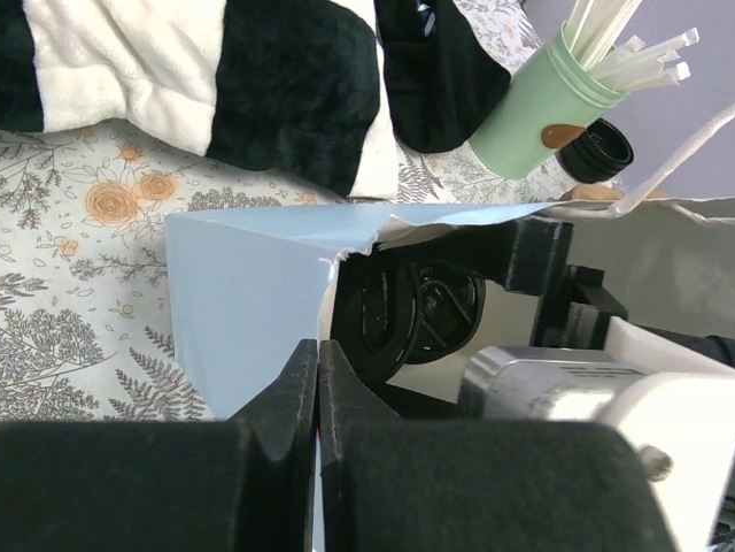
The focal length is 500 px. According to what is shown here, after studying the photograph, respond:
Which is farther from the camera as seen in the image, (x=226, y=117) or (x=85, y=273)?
(x=226, y=117)

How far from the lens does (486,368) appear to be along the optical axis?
0.098 meters

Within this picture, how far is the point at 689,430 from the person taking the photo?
0.290 ft

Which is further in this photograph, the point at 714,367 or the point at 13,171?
the point at 13,171

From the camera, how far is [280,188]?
47.2 cm

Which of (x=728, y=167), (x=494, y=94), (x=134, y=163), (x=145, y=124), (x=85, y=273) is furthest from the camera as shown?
(x=728, y=167)

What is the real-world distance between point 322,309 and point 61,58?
303 mm

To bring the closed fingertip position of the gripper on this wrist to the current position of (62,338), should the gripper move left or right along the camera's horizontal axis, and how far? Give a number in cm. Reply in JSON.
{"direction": "left", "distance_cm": 20.0}

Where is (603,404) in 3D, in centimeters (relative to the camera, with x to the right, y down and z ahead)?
(3.9, 2.1, 8.5)

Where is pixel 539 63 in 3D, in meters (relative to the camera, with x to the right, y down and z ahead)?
(0.186, -0.231, 0.554)

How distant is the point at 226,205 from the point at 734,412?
0.403 meters

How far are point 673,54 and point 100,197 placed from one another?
530mm

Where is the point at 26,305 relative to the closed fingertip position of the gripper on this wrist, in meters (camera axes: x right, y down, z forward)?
(-0.225, 0.000, 0.178)

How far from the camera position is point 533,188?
0.669 meters

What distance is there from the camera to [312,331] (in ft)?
0.472

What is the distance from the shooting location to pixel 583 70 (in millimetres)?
520

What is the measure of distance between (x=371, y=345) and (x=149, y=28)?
0.876ft

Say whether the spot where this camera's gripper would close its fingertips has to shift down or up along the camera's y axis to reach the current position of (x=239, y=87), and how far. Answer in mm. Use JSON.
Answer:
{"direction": "up", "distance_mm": 168}

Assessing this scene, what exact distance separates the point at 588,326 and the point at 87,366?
1.057 feet

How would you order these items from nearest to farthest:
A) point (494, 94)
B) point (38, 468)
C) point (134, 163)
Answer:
point (38, 468) < point (134, 163) < point (494, 94)

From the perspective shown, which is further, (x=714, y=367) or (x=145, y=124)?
(x=145, y=124)

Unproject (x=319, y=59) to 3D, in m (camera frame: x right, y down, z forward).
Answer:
(-0.039, -0.173, 0.394)

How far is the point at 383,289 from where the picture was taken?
0.252 meters

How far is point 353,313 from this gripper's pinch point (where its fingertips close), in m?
0.104

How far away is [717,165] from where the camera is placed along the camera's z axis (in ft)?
2.494

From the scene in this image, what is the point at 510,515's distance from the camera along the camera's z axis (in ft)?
0.101
